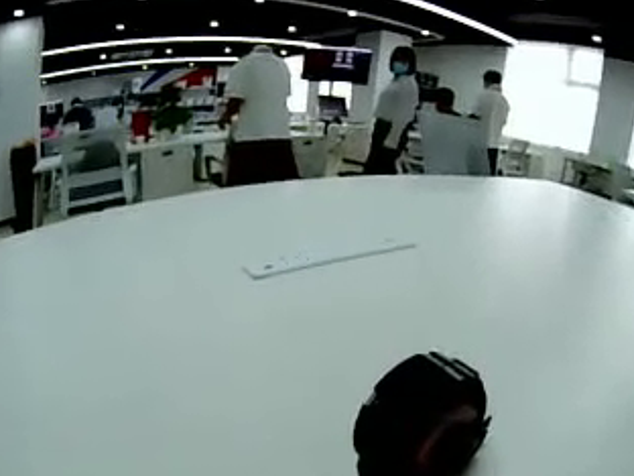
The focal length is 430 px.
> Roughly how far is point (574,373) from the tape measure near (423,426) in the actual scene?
The distance is about 23.6 cm.
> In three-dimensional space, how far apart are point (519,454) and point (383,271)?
Close to 32.4 cm.
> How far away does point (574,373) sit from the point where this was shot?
About 34.4 cm.
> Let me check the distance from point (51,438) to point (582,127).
Looks like 643.7 cm.
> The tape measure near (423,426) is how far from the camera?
Looks like 20.6 cm.
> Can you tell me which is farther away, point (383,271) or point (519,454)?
The more distant is point (383,271).
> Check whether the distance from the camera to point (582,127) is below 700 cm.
yes
